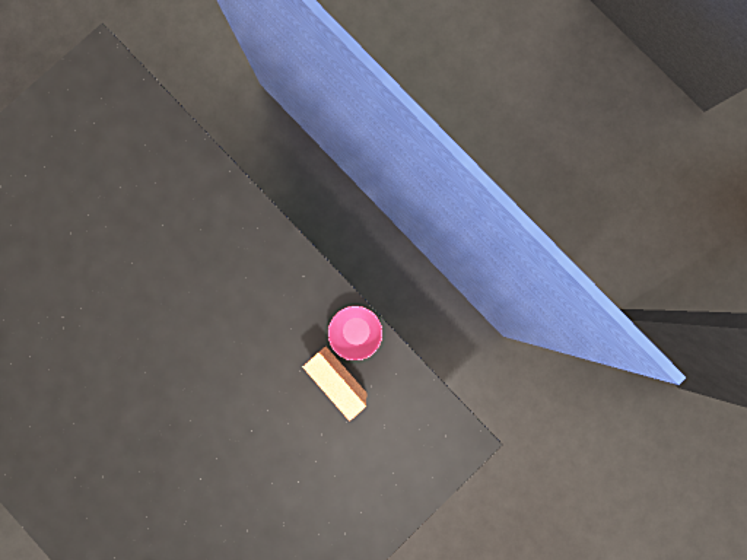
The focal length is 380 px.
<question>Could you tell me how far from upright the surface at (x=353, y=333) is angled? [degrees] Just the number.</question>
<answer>90</answer>
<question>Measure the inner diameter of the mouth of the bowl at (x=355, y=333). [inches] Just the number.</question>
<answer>5</answer>
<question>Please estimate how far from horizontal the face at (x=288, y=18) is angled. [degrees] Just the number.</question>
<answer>90</answer>
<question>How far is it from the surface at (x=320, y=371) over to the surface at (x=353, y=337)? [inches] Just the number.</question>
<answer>6</answer>
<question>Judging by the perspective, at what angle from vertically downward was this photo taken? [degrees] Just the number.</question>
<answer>3</answer>
